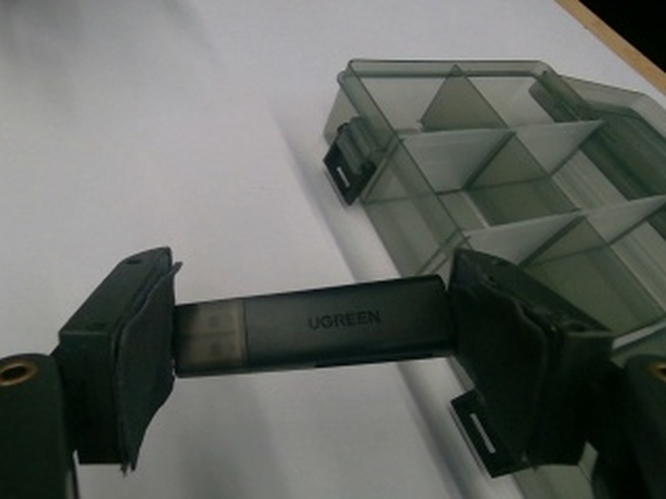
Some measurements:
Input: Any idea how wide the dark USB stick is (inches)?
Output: about 0.6 inches
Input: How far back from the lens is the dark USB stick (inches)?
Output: about 3.4 inches
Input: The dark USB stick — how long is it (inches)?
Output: about 2.0 inches
